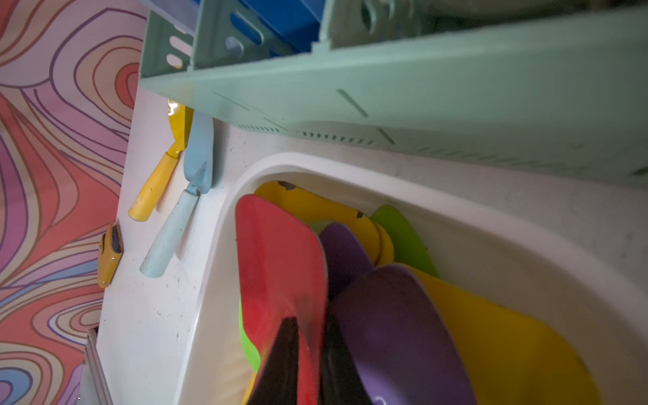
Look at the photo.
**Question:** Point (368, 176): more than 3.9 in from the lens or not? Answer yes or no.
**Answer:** No

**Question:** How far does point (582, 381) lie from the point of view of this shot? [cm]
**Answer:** 5.8 cm

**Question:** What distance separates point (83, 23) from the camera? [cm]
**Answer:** 41.6 cm

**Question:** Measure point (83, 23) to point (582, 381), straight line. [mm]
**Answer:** 700 mm

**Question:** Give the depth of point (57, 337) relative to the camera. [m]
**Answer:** 0.497 m

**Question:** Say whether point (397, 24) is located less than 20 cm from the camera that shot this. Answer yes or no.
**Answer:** Yes

